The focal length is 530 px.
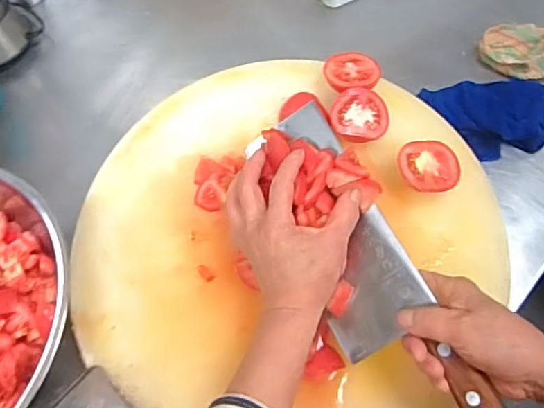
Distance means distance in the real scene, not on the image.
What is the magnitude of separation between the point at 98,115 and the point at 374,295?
468mm

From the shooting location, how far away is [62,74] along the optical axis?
78.7 centimetres

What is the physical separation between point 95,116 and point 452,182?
484 mm

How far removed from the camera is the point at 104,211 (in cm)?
60.6

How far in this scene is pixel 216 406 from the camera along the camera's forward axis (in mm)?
410

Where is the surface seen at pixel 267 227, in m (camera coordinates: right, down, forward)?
(-0.003, 0.017, 0.456)

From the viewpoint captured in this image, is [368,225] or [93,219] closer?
[368,225]

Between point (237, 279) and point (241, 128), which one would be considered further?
point (241, 128)

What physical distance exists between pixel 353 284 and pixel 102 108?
1.486 feet

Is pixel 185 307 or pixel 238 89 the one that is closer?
pixel 185 307

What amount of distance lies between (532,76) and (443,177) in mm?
250

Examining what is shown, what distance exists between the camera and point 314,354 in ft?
1.726

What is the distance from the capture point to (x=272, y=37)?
0.780 metres

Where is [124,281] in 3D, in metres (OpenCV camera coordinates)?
(-0.152, 0.076, 0.580)

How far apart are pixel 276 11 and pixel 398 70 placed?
0.226 m

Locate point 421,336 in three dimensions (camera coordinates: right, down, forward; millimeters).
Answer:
(120, 102, 441)

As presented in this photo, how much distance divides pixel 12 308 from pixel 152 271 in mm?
136

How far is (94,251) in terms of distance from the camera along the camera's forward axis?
0.594m

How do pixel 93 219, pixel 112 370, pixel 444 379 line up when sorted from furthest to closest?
pixel 93 219 > pixel 112 370 > pixel 444 379

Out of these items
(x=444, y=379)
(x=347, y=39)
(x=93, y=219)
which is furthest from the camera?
(x=347, y=39)

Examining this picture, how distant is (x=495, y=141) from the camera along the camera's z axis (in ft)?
2.121

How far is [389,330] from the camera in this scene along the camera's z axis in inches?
18.55

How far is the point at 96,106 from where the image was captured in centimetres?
74.7
